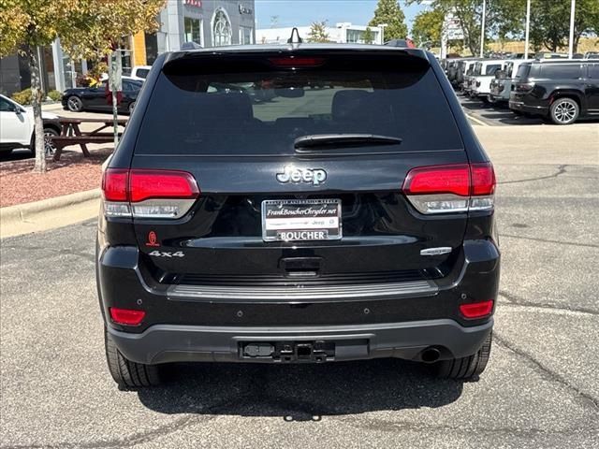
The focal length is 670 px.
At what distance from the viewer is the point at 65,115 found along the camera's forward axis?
24.3 metres

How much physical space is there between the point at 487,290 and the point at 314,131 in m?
1.07

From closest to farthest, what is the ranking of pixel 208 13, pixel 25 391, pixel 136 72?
pixel 25 391, pixel 136 72, pixel 208 13

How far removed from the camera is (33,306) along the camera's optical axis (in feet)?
16.9

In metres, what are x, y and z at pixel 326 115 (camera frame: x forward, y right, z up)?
(3.15, 0.13, 0.52)

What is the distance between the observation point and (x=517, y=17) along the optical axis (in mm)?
49594

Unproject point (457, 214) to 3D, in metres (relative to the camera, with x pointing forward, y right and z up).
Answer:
(2.95, 0.70, 0.04)

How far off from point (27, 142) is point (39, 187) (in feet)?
14.9

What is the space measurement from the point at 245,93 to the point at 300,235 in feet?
2.54

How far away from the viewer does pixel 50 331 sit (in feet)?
15.2

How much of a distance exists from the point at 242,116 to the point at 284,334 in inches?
40.1

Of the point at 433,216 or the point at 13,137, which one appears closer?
the point at 433,216

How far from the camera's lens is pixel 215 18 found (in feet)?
182

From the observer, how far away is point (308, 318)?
2.91 m

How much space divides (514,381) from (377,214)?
5.04ft

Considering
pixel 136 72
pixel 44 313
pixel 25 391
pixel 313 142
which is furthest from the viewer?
pixel 136 72

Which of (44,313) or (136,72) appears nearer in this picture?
(44,313)

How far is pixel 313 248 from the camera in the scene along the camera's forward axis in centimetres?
291

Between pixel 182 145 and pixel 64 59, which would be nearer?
pixel 182 145

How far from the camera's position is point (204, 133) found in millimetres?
3012

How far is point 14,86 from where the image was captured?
98.3 ft

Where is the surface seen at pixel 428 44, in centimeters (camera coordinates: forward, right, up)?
(7694, 1488, 2083)

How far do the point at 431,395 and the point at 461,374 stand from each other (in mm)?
206
